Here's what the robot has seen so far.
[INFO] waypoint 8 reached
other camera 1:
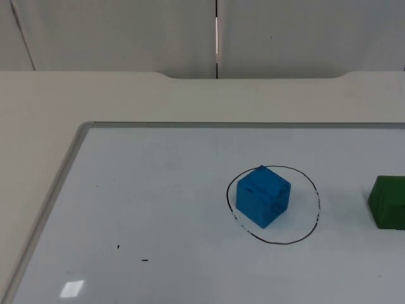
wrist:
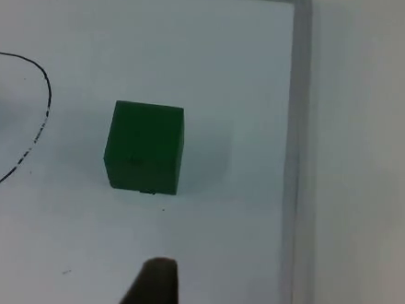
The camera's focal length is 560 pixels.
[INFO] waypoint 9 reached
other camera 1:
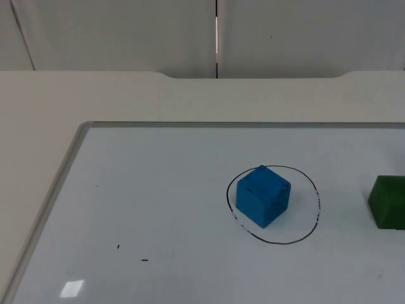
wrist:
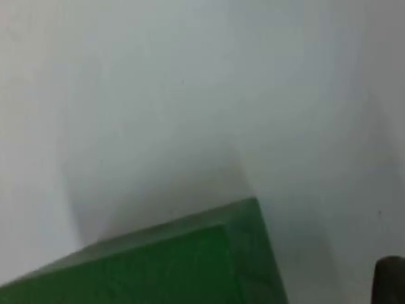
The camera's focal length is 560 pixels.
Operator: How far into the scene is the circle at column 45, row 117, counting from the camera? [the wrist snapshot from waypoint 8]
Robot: 45.4 cm
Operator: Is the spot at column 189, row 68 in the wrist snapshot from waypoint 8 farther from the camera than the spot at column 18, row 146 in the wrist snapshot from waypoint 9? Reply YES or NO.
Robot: YES
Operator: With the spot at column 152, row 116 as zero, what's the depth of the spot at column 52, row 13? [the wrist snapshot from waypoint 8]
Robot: 11.4 cm
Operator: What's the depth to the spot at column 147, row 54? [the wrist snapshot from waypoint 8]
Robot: 48.8 cm
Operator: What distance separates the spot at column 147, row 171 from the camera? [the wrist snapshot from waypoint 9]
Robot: 16.4 cm
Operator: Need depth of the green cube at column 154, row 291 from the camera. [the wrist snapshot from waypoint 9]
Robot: 11.1 cm
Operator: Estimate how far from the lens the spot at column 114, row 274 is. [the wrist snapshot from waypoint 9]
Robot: 11.3 cm
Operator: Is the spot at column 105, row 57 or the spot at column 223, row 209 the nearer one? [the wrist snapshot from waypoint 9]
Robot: the spot at column 223, row 209
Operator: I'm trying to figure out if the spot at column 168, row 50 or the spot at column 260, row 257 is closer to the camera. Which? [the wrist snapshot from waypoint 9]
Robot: the spot at column 260, row 257
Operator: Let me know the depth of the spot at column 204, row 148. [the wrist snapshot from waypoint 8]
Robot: 44.1 cm
